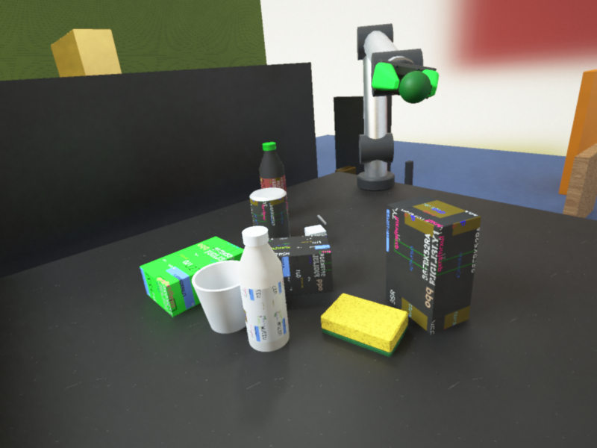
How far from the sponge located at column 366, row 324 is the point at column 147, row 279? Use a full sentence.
As the crow flies, the point at column 147, row 279 to the sponge located at column 366, row 324 is 35.6 centimeters.
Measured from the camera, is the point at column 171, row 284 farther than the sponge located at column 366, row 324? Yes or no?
Yes.
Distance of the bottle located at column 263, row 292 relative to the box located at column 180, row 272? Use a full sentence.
In the real scene, the box located at column 180, row 272 and the bottle located at column 263, row 292 are separated by 19.6 centimeters, point to point.
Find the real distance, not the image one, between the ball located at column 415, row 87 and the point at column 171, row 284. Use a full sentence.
The straight-line distance between the ball located at column 415, row 87 and the point at column 171, row 284 is 43.5 centimeters.
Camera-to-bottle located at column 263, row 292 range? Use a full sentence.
The camera is separated from the bottle located at column 263, row 292 by 43.2 centimeters.
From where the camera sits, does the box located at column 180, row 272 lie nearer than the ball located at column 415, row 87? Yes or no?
No.
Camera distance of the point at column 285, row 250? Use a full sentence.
The depth at the point at column 285, row 250 is 57.3 centimeters.
